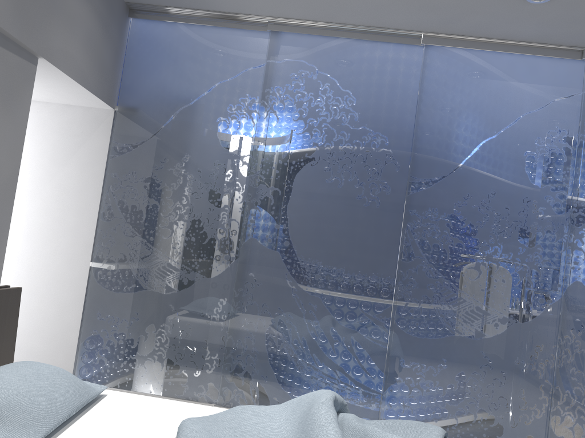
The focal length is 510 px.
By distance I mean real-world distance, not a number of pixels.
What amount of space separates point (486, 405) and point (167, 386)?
211 cm

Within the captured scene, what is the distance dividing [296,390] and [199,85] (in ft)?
7.26

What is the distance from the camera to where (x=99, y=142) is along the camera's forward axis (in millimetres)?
3626

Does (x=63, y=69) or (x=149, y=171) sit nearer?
(x=63, y=69)

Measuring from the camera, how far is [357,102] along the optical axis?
3469 millimetres

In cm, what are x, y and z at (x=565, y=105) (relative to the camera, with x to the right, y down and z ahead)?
(181, -75, 335)

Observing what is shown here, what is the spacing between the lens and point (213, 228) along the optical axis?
138 inches

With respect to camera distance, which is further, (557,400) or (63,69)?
(557,400)

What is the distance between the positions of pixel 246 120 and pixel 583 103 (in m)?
2.23

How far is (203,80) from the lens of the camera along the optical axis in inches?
141

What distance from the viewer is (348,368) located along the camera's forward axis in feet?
11.0

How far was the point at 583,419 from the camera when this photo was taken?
3.18m

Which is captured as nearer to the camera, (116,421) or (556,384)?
(116,421)

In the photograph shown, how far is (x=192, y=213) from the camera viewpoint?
3520 mm

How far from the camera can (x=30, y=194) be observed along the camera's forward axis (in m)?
3.63

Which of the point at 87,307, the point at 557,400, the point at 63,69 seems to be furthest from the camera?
the point at 87,307

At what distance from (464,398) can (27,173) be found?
11.1 feet

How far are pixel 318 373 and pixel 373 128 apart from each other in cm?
169

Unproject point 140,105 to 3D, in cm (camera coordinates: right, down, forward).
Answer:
(-108, -81, 360)

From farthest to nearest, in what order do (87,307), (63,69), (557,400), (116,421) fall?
(87,307) → (557,400) → (63,69) → (116,421)

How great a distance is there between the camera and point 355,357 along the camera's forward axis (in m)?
3.35

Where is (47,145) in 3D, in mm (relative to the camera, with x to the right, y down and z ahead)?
(-1769, -533, 3653)

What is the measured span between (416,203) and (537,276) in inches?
35.5
